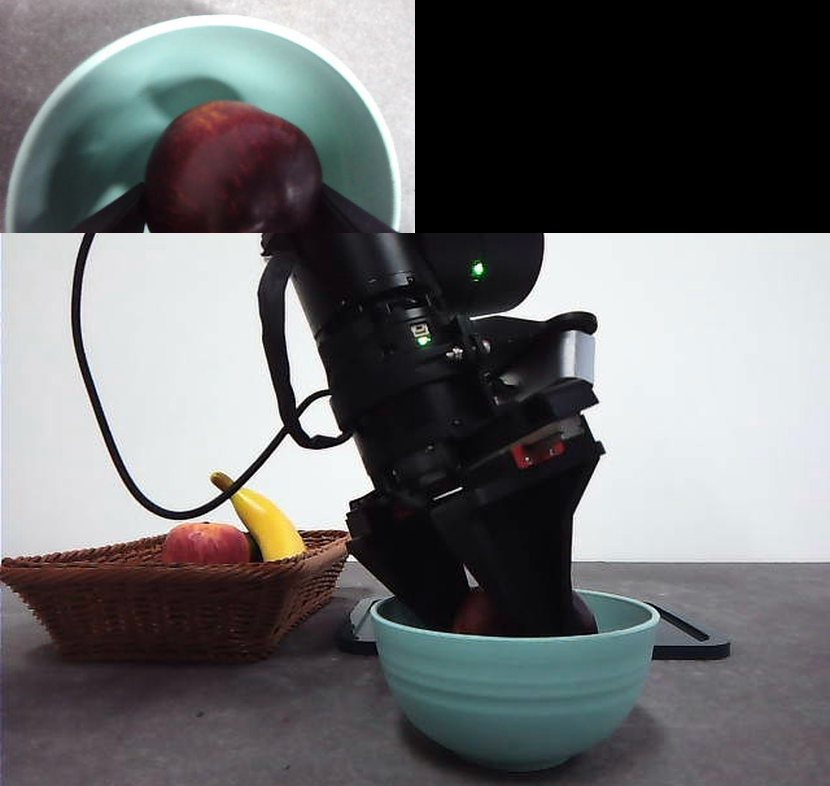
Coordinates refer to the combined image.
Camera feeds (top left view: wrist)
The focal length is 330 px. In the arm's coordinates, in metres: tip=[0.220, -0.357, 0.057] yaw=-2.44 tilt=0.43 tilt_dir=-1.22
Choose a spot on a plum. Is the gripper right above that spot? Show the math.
Plum: at (233, 191)
Where the gripper would land: (232, 190)
Gap right in the image ≈ -0.006 m
Gap up in the image ≈ 0.007 m
Image right, in the arm's axes = (cos(yaw), sin(yaw)) = (cos(-2.44), sin(-2.44)) = (-0.764, -0.645)
Image up, in the arm's axes = (-sin(yaw), cos(yaw)) = (0.645, -0.764)
Move = gap right * image right + gap up * image up = -0.006 * (-0.764, -0.645) + 0.007 * (0.645, -0.764) = (0.009, -0.001) m
New position = tip + move = (0.220, -0.357) + (0.009, -0.001) = (0.229, -0.358) m
Distance to move = sqrt(0.009^2 + (-0.001)^2) = 0.009 m
Lined up (within 0.02 m)? 0.009 < 0.02, so yes
